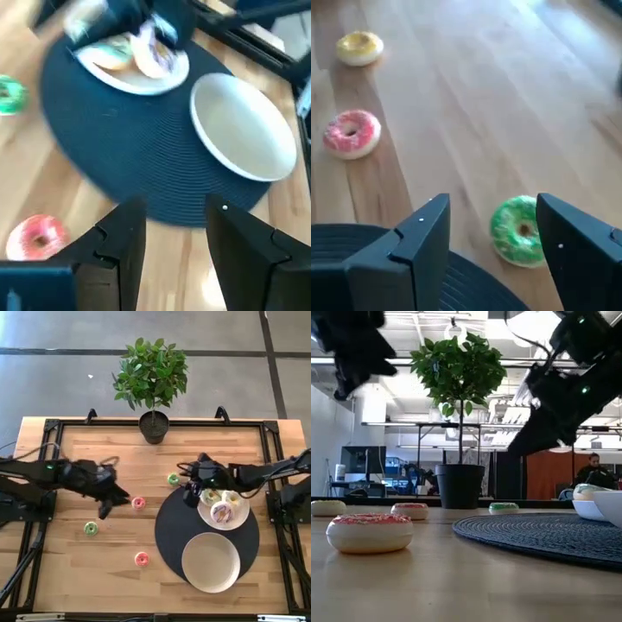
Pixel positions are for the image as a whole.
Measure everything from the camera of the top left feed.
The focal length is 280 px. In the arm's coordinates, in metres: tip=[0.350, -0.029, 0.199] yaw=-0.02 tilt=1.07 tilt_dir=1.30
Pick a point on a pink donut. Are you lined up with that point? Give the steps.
Pink donut: at (36, 238)
Where the gripper would land if lowered straight down: (75, 302)
Gap right in the picture ≈ -0.046 m
Gap up in the picture ≈ 0.044 m
Picture right, in the arm's axes = (cos(yaw), sin(yaw)) = (cos(-0.02), sin(-0.02)) = (1.000, -0.020)
Picture up, in the arm's axes = (-sin(yaw), cos(yaw)) = (0.020, 1.000)
Move = gap right · picture right + gap up · picture up = -0.046 · (1.000, -0.020) + 0.044 · (0.020, 1.000) = (-0.045, 0.045) m
Goal = tip + move = (0.350, -0.029) + (-0.045, 0.045) = (0.305, 0.016) m
Length of the move = √((-0.045)² + 0.045²) = 0.064 m
Lined up (within 0.02 m)? 0.064 ≥ 0.02, so no
